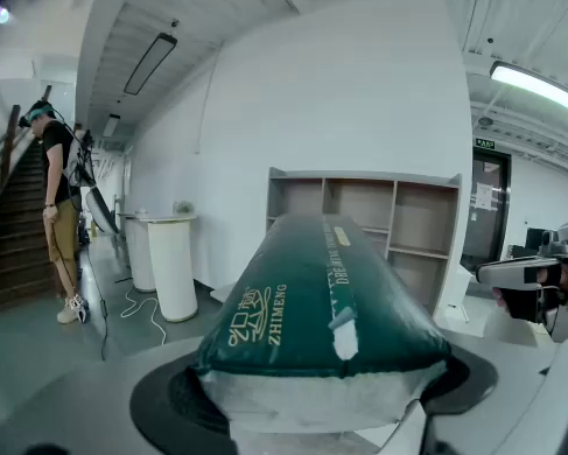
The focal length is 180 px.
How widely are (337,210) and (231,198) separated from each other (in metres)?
0.798

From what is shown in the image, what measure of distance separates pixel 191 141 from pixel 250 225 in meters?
1.141

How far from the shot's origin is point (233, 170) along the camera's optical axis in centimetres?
128.0

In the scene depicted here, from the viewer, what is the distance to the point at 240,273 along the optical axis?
1.304 m

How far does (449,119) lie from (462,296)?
111.2 cm

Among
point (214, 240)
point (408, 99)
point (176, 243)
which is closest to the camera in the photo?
point (408, 99)

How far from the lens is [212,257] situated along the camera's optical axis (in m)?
1.488

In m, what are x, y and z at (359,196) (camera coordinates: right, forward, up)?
(0.361, 0.799, 0.157)

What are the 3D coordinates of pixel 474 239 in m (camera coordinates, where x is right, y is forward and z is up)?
(3.181, 1.939, -0.115)

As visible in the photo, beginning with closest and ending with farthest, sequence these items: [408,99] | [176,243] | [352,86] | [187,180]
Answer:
[408,99] < [352,86] < [176,243] < [187,180]

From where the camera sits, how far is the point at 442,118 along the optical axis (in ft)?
1.824

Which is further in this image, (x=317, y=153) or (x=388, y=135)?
(x=317, y=153)

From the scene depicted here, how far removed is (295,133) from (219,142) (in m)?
0.704

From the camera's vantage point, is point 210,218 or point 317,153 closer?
point 317,153

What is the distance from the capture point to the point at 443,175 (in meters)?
0.580

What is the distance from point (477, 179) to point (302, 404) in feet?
12.457

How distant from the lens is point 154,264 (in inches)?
42.91

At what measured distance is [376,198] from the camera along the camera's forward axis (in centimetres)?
75.5

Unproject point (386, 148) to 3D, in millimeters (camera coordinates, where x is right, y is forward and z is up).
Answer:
(469, 720, 390)

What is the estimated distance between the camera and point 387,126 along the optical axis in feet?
2.321

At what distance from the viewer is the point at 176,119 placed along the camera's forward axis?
183.5 cm

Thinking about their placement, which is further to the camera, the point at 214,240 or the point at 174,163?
the point at 174,163

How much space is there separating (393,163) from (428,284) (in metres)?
0.601
